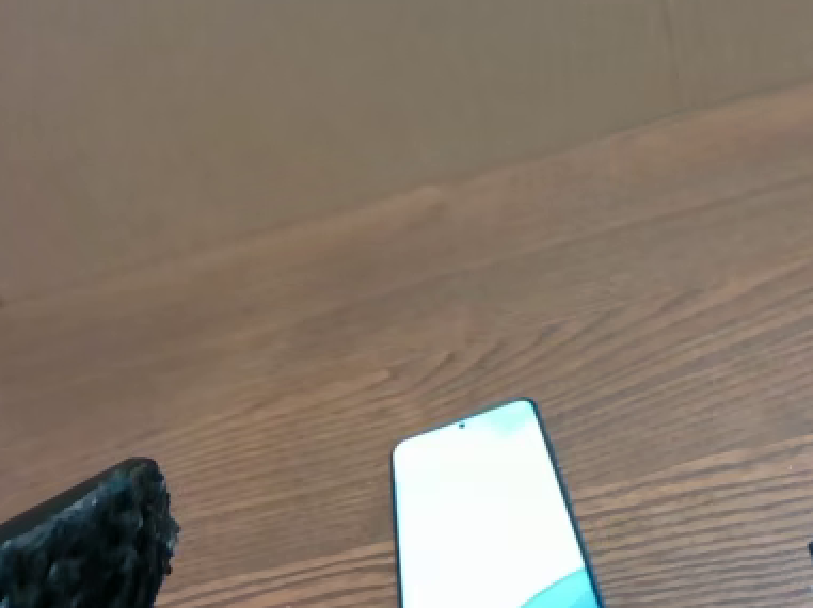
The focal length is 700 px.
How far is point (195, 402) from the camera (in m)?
0.437
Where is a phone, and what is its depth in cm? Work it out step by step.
Location: (496, 572)
Edge pixels: (399, 571), (571, 514)
Span in the image = √((571 − 399)² + (571 − 514)²) = 181 px
True span ≈ 7.4 cm
Distance from the camera = focal length × true span / span in the image = 700 × 7.4 / 181 = 28.6 cm
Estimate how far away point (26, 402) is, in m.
0.498
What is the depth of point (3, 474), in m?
0.429
